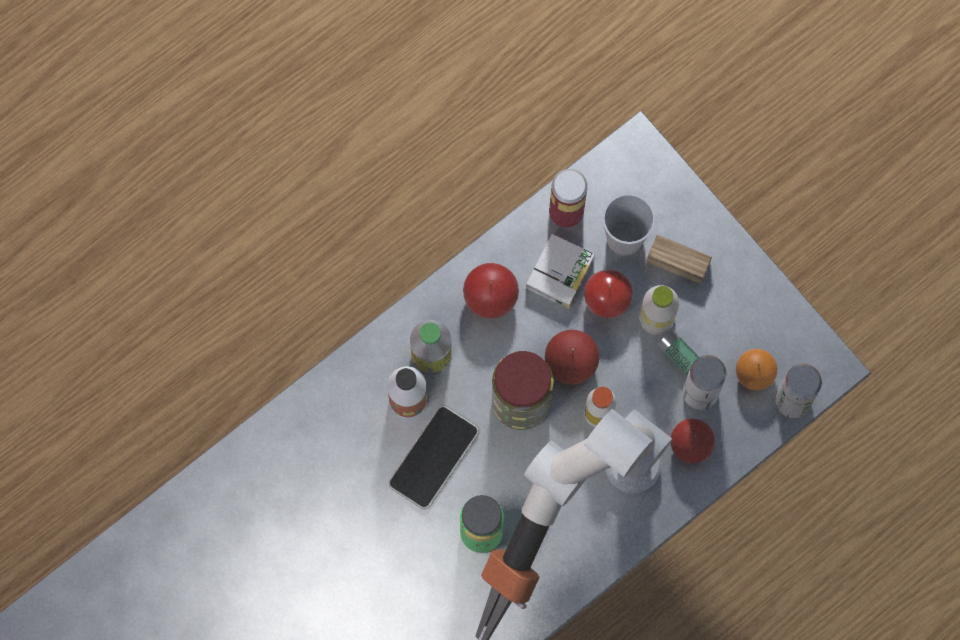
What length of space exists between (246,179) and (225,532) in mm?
949

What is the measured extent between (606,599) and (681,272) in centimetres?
74.3

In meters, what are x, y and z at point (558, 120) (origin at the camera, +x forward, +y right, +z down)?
(4.731, 0.139, -0.353)

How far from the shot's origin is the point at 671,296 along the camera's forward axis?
12.786ft

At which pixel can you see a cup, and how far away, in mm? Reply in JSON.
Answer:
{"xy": [628, 223], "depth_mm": 4053}

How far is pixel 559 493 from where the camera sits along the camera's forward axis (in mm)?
3638

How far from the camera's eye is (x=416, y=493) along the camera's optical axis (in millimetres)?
3943

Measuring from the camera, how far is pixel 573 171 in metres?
3.937

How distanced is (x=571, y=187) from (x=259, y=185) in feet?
3.047

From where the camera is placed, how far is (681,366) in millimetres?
3977

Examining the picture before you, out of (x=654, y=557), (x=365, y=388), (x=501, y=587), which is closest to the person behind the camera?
(x=501, y=587)

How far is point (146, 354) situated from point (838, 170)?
1252 mm

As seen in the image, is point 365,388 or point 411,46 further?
point 411,46

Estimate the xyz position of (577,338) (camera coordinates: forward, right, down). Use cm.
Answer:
(393.9, 14.3, 2.7)

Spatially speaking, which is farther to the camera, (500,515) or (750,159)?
(750,159)

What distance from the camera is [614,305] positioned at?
396.4 cm

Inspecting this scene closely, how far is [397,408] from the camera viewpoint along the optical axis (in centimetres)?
392.4

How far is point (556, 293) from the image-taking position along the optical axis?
400.2 centimetres
